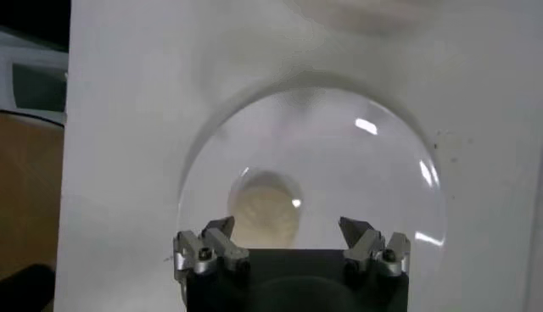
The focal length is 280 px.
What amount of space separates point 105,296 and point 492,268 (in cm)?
49.0

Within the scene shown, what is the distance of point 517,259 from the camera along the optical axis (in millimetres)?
366

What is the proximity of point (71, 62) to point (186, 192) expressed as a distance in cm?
19.6

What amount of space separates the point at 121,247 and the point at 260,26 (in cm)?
30.6

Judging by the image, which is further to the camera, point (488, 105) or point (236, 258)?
point (488, 105)

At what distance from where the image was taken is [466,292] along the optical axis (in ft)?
1.187

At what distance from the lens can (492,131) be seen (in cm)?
35.2

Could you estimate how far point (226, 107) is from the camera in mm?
325

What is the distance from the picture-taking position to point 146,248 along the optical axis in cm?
32.7

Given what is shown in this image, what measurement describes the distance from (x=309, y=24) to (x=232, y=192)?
0.218m

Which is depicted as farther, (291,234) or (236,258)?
(291,234)

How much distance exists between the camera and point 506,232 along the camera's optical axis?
0.363 meters

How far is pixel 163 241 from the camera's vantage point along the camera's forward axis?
328mm

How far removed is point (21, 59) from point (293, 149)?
775mm

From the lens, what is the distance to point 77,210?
319mm

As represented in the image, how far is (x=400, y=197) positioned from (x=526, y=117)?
0.653 ft

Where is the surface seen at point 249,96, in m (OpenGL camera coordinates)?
(-0.030, 0.072, -0.326)

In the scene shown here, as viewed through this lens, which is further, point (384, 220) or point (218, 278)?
point (384, 220)

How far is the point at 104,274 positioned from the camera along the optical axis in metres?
0.325

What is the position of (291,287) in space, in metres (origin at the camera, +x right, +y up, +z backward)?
(0.008, -0.062, -0.132)

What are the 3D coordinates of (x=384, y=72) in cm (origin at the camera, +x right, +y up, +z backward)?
(13.4, 10.3, -33.7)
